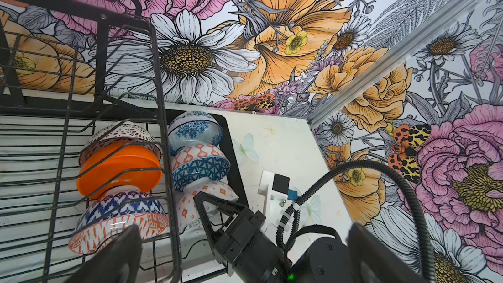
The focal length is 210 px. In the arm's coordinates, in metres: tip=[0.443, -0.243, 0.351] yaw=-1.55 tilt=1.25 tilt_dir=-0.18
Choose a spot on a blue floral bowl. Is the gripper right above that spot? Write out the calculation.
Blue floral bowl: at (195, 129)
Going straight down, the gripper lands at: (180, 270)
Error right in the image ≈ 0.044 m
Error up in the image ≈ 0.271 m
Image right, in the arm's axes = (cos(yaw), sin(yaw)) = (cos(-1.55), sin(-1.55)) = (0.021, -1.000)
Image up, in the arm's axes = (-sin(yaw), cos(yaw)) = (1.000, 0.021)
Move = error right × image right + error up × image up = 0.044 × (0.021, -1.000) + 0.271 × (1.000, 0.021) = (0.272, -0.038) m
Target = tip + move = (0.443, -0.243) + (0.272, -0.038) = (0.715, -0.281) m
Length of the move = √(0.272² + (-0.038)²) = 0.275 m
Lined up (within 0.02 m)? 0.275 ≥ 0.02, so no
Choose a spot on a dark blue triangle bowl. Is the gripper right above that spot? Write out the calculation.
Dark blue triangle bowl: at (200, 169)
Going straight down, the gripper lands at: (180, 270)
Error right in the image ≈ 0.051 m
Error up in the image ≈ 0.158 m
Image right, in the arm's axes = (cos(yaw), sin(yaw)) = (cos(-1.55), sin(-1.55)) = (0.021, -1.000)
Image up, in the arm's axes = (-sin(yaw), cos(yaw)) = (1.000, 0.021)
Move = error right × image right + error up × image up = 0.051 × (0.021, -1.000) + 0.158 × (1.000, 0.021) = (0.159, -0.048) m
Target = tip + move = (0.443, -0.243) + (0.159, -0.048) = (0.602, -0.291) m
Length of the move = √(0.159² + (-0.048)²) = 0.166 m
Lined up (within 0.02 m)? 0.166 ≥ 0.02, so no
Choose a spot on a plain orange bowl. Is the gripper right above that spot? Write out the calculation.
Plain orange bowl: at (118, 168)
Going straight down, the gripper lands at: (180, 270)
Error right in the image ≈ -0.067 m
Error up in the image ≈ 0.129 m
Image right, in the arm's axes = (cos(yaw), sin(yaw)) = (cos(-1.55), sin(-1.55)) = (0.021, -1.000)
Image up, in the arm's axes = (-sin(yaw), cos(yaw)) = (1.000, 0.021)
Move = error right × image right + error up × image up = -0.067 × (0.021, -1.000) + 0.129 × (1.000, 0.021) = (0.128, 0.070) m
Target = tip + move = (0.443, -0.243) + (0.128, 0.070) = (0.571, -0.173) m
Length of the move = √(0.128² + 0.070²) = 0.146 m
Lined up (within 0.02 m)? 0.146 ≥ 0.02, so no
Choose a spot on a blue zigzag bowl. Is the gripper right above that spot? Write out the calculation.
Blue zigzag bowl: at (118, 212)
Going straight down, the gripper lands at: (180, 270)
Error right in the image ≈ -0.048 m
Error up in the image ≈ 0.067 m
Image right, in the arm's axes = (cos(yaw), sin(yaw)) = (cos(-1.55), sin(-1.55)) = (0.021, -1.000)
Image up, in the arm's axes = (-sin(yaw), cos(yaw)) = (1.000, 0.021)
Move = error right × image right + error up × image up = -0.048 × (0.021, -1.000) + 0.067 × (1.000, 0.021) = (0.066, 0.049) m
Target = tip + move = (0.443, -0.243) + (0.066, 0.049) = (0.509, -0.194) m
Length of the move = √(0.066² + 0.049²) = 0.082 m
Lined up (within 0.02 m)? 0.082 ≥ 0.02, so no
